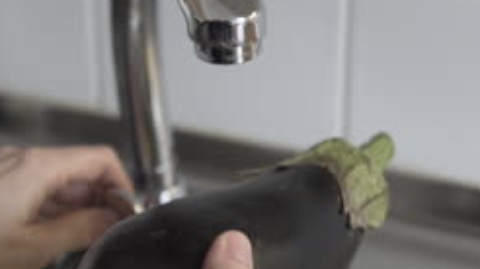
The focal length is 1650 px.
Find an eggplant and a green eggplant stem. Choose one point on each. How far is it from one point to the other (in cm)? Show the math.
Eggplant: at (180, 238), depth ≈ 86.4 cm
Green eggplant stem: at (356, 176), depth ≈ 93.0 cm
Difference in the image plane ≈ 10.2 cm
Depth difference = 93.0 − 86.4 = 6.6 cm
Distance = √(difference in the image plane² + depth difference²) = √(10.2² + 6.6²) = 12.1 cm
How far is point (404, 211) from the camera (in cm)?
117.3
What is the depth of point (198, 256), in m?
0.855
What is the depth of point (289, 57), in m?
1.157
